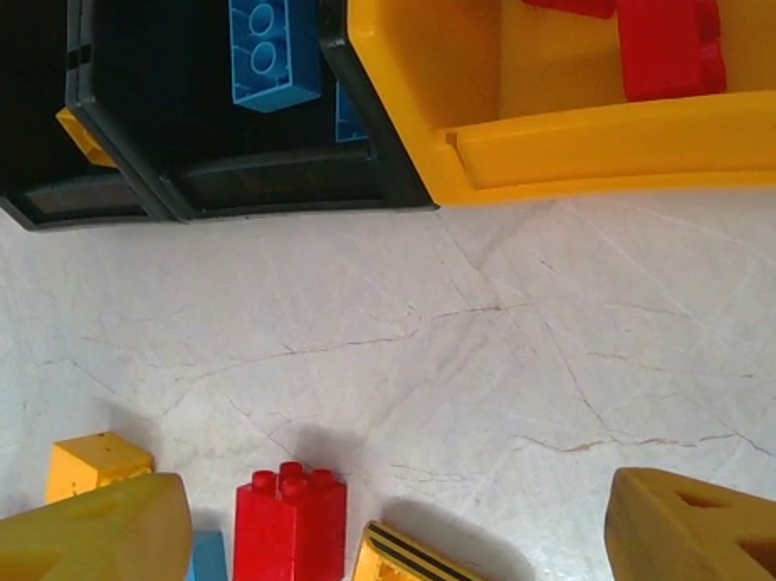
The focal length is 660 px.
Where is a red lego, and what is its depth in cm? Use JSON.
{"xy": [289, 509], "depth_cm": 24.1}
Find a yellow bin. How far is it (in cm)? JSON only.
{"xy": [499, 89], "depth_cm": 22.2}
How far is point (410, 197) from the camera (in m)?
0.213
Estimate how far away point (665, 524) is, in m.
0.075
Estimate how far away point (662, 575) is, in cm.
7.6
